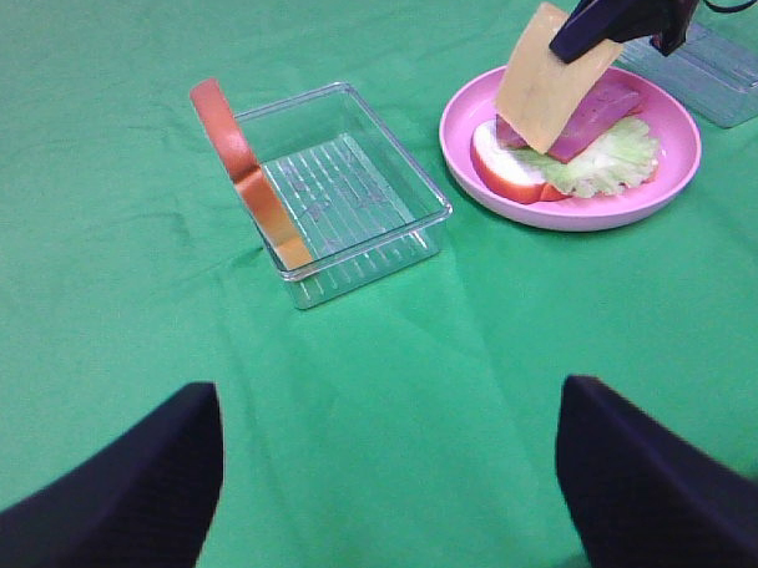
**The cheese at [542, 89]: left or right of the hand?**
right

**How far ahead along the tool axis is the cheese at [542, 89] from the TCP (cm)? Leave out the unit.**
37.4

